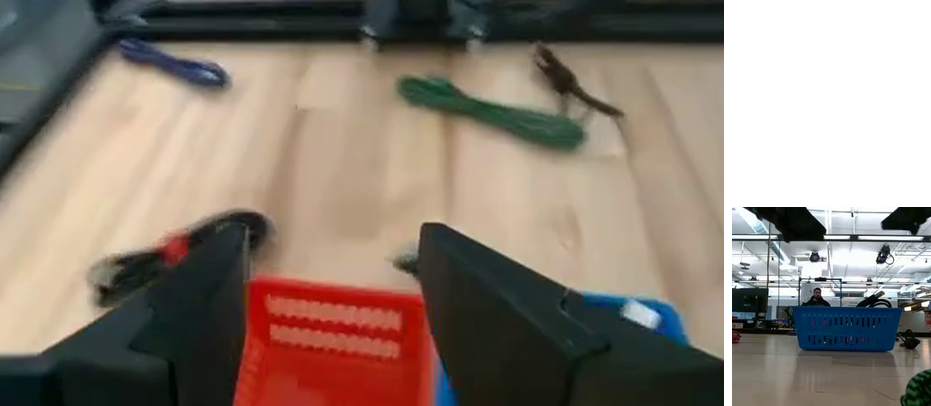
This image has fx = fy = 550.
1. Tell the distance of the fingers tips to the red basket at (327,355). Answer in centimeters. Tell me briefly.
Close to 24.9 cm.
